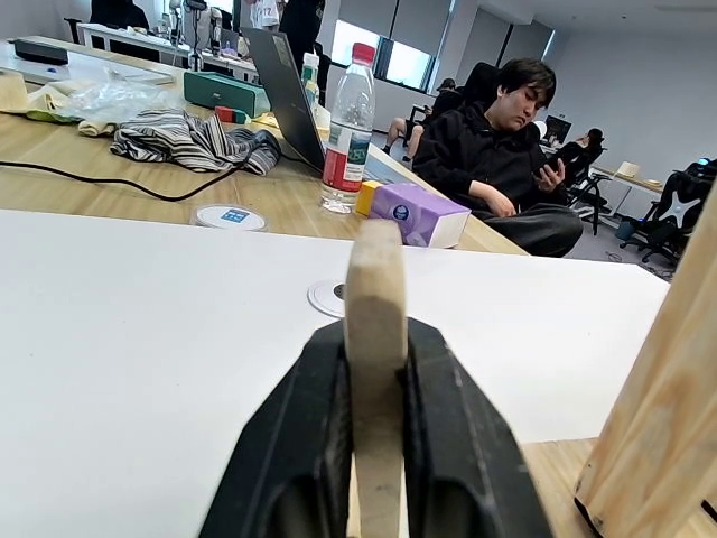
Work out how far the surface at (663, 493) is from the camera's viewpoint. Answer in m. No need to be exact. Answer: 0.14
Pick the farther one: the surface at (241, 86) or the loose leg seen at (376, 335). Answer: surface at (241, 86)
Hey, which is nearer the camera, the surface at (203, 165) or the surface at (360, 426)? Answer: surface at (360, 426)
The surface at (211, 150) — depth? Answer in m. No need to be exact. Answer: 0.58
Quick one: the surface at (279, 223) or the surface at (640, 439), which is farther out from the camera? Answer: surface at (279, 223)
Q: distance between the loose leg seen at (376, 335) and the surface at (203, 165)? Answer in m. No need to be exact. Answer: 0.58
